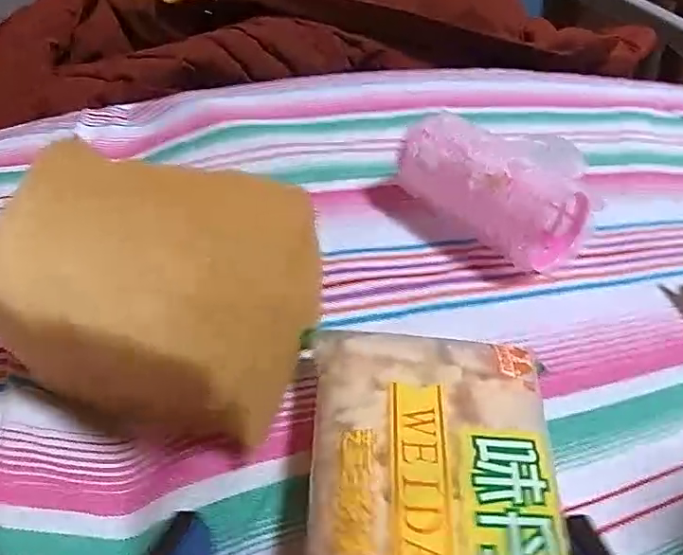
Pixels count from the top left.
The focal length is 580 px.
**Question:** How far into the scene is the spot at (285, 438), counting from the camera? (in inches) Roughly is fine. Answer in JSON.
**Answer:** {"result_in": 5}

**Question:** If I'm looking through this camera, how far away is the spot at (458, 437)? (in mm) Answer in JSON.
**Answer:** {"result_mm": 108}

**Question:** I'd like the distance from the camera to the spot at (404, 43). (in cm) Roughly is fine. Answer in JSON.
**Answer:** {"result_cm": 42}

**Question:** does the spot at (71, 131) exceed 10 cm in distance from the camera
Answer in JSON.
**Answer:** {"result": true}

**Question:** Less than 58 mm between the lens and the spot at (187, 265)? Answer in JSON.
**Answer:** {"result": false}

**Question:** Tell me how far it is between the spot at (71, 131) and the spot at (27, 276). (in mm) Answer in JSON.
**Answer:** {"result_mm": 183}

